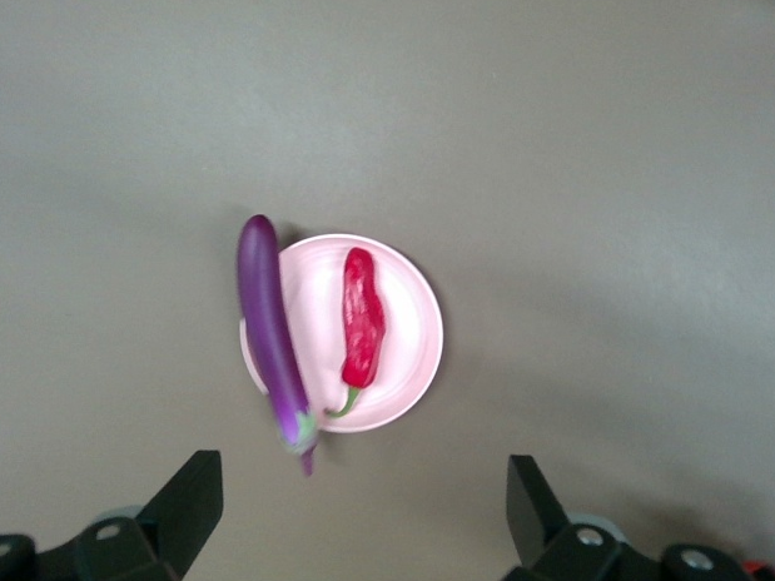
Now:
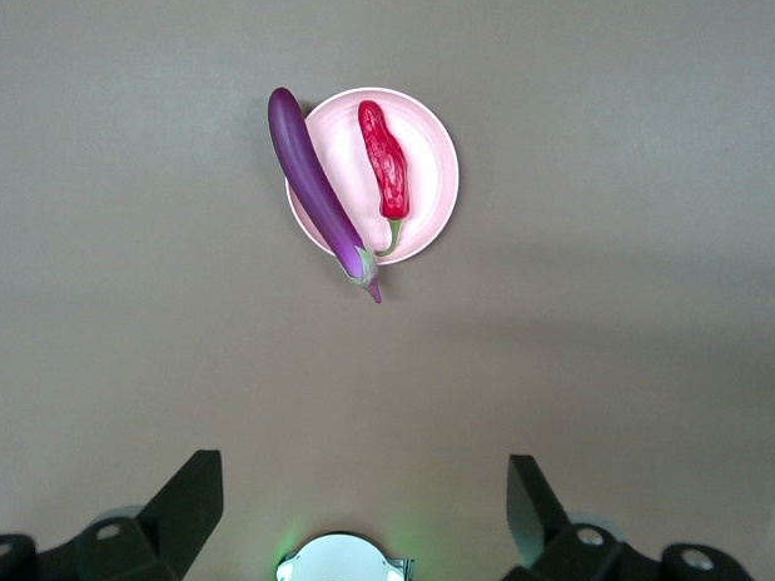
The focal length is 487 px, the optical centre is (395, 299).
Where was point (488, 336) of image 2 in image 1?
[430, 534]
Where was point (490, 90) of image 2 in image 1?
[504, 273]
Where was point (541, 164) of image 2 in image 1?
[540, 368]
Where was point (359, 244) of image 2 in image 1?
[303, 408]
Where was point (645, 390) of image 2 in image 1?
out of view
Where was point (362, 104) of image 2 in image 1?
[353, 251]
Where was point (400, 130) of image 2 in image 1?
[388, 288]
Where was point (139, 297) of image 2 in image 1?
[51, 375]
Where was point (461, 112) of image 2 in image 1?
[465, 286]
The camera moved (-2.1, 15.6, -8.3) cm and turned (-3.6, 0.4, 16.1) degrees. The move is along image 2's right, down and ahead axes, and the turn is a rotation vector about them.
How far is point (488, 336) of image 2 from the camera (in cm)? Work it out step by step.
Same point in image 1: (430, 534)
Lens distortion: small
With the camera's turn undone = (430, 534) rotated by (3.6, -0.4, -16.1) degrees = (484, 480)
Shift in y = 480 - 336 = 144 px
Pixels from centre = 480 - 299 = 181 px
Depth = (focal length * move down - pixels from centre * move ahead) / shift = (487 * 15.6 - 181 * (-8.3)) / 144 = (7597.2 - (-1502.3)) / 144 = 9099.5 / 144 = 63.2 cm
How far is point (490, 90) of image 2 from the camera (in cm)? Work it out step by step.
Same point in image 1: (504, 273)
Lens distortion: small
With the camera's turn undone = (504, 273) rotated by (3.6, -0.4, -16.1) degrees = (485, 214)
Shift in y = 214 - 90 = 124 px
Pixels from centre = 214 - 299 = -85 px
Depth = (focal length * move down - pixels from centre * move ahead) / shift = (487 * 15.6 - (-85) * (-8.3)) / 124 = (7597.2 - 705.5) / 124 = 6891.7 / 124 = 55.6 cm
